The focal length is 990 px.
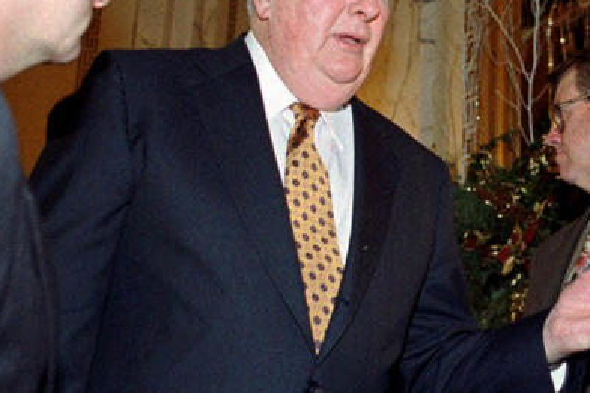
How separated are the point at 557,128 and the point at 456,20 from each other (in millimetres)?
2652

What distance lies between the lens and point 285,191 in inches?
74.5

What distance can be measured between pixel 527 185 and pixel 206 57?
2.05 meters

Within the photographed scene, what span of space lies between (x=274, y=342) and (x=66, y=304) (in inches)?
14.0

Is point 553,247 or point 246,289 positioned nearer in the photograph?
point 246,289

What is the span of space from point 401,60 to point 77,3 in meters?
4.61

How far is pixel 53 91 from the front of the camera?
27.8 feet

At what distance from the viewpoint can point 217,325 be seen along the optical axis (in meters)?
1.73

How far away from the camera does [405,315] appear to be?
1954 mm

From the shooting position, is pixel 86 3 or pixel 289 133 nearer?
pixel 86 3

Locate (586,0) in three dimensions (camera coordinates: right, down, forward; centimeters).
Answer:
(134, -90, 444)

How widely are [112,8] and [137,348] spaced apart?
287 inches

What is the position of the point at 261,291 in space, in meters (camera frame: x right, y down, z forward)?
(-0.06, 0.17, 1.76)

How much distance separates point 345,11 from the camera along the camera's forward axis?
2.15 m

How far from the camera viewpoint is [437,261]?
2.13m

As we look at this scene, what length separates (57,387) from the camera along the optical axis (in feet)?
5.43

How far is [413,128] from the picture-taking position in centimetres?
544

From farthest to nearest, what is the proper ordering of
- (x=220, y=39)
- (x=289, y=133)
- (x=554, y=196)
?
(x=220, y=39), (x=554, y=196), (x=289, y=133)

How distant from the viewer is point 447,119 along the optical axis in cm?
536

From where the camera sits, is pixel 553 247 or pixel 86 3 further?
pixel 553 247

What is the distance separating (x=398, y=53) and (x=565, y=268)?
318 centimetres

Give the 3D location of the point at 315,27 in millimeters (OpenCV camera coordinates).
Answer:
(45, -361, 2118)

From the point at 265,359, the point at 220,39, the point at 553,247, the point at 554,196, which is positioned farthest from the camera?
the point at 220,39
